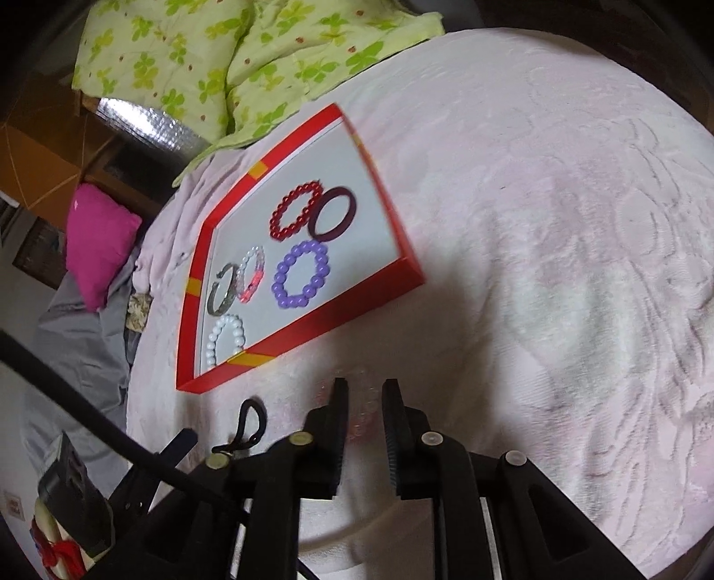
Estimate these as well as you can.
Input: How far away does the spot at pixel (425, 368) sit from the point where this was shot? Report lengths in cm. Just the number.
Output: 14.0
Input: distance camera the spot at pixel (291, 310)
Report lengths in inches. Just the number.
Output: 8.1
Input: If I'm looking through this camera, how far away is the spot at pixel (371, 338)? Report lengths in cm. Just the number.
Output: 16.3
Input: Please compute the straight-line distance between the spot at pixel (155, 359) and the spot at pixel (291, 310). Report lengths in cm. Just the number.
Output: 38.5
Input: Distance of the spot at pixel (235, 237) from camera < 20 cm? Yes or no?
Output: No
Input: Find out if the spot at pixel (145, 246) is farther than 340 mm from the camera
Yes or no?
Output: Yes
